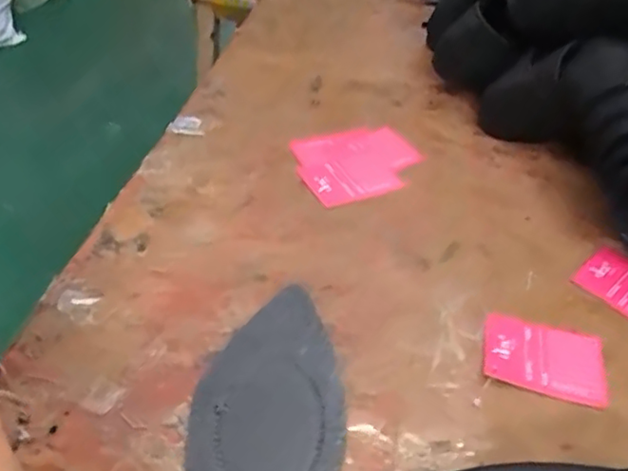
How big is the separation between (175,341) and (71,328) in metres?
0.06

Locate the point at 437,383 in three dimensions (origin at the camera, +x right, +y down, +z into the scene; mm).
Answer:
(73, 88, 370)

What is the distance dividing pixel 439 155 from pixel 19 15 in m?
2.21

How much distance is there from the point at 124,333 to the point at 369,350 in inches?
5.88

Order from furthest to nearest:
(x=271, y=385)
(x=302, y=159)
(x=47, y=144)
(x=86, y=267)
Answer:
(x=47, y=144), (x=302, y=159), (x=86, y=267), (x=271, y=385)

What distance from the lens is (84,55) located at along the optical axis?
236.7 centimetres

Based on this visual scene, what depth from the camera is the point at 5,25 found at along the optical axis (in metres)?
2.03

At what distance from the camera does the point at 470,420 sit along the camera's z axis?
1.154ft

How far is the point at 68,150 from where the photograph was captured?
2.25 m

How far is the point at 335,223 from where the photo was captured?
1.549ft

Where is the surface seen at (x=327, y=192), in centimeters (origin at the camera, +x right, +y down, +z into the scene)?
(1.1, -3.5, 50.1)

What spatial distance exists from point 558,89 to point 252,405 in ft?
1.13

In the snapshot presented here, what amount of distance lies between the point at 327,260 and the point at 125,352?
14.8 cm

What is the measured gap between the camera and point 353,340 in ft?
1.29

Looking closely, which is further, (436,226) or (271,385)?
(436,226)

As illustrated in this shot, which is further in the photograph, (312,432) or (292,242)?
(292,242)

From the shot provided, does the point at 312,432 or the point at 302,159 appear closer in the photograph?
the point at 312,432

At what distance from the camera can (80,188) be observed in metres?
2.25

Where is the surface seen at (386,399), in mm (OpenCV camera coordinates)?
(42, 95, 362)

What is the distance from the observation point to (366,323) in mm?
401

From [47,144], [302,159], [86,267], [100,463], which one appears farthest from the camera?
[47,144]

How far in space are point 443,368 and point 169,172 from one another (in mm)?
260

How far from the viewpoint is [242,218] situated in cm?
46.9
